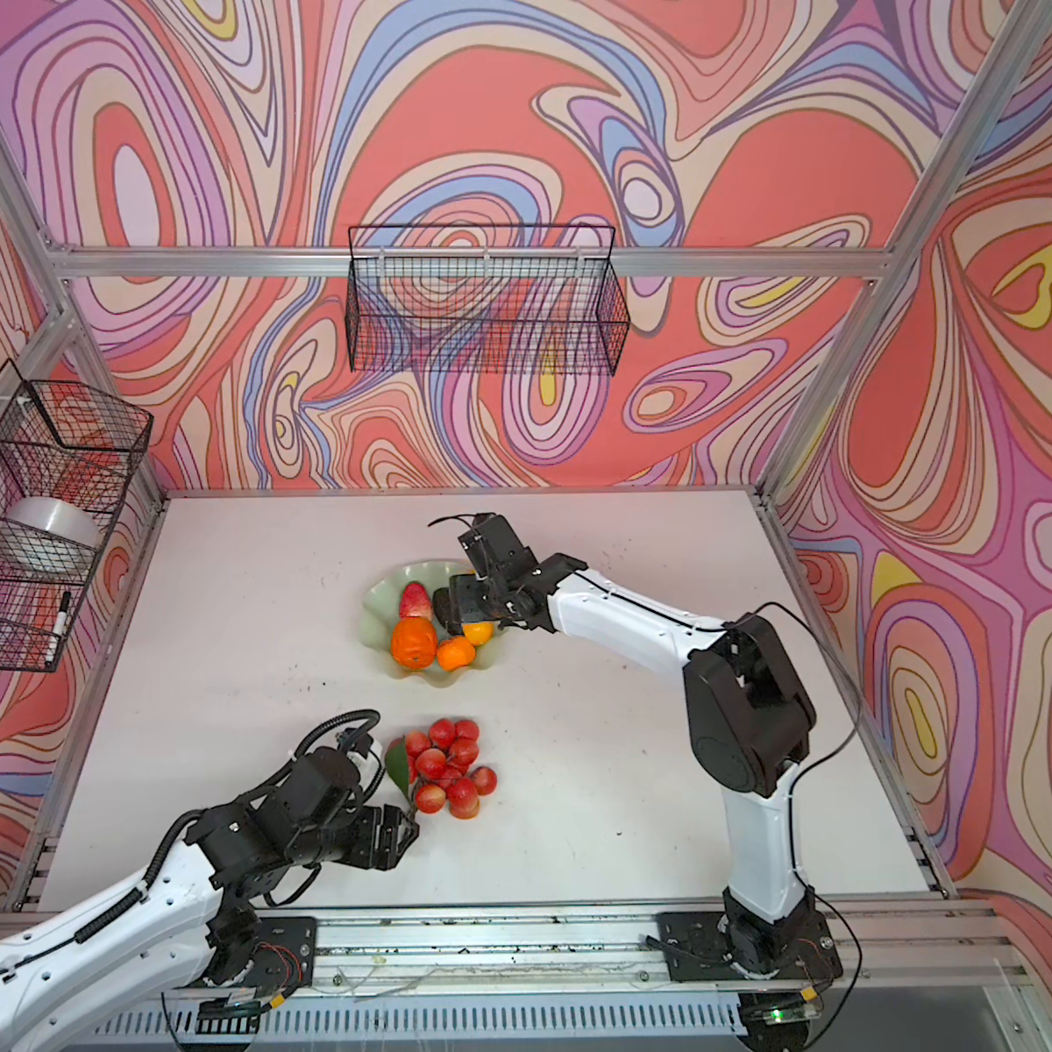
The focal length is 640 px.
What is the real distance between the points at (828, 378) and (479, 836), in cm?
92.3
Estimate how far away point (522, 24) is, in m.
0.751
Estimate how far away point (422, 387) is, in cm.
111.2
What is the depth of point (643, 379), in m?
1.112
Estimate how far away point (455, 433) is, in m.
1.182
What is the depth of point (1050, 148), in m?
0.711
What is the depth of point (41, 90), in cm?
77.7
